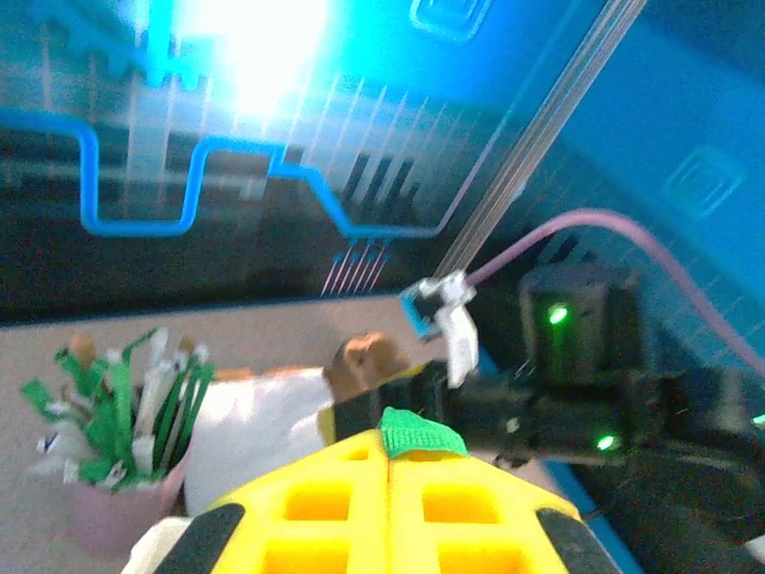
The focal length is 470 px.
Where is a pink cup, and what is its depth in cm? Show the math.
Pixel: (108, 520)
Edge pixels: (68, 528), (177, 495)
Apparent size = √((177 − 68)² + (528 − 495)²) = 114 px
Actual size ≈ 10.5 cm
Depth = focal length × actual size ÷ apparent size = 470 × 10.5 ÷ 114 = 43.3 cm
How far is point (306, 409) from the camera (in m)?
0.634
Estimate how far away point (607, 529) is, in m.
0.758
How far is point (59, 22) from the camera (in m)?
0.417
